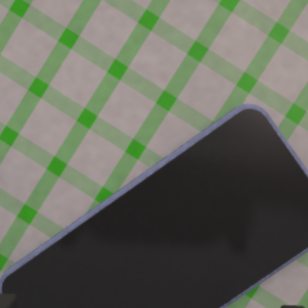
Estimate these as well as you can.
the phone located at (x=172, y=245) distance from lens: 213 mm
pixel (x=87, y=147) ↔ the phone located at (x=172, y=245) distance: 57 mm
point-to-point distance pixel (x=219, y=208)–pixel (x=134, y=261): 44 mm
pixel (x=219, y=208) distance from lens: 212 mm
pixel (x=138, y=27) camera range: 213 mm
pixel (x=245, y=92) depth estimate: 215 mm
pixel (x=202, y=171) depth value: 210 mm
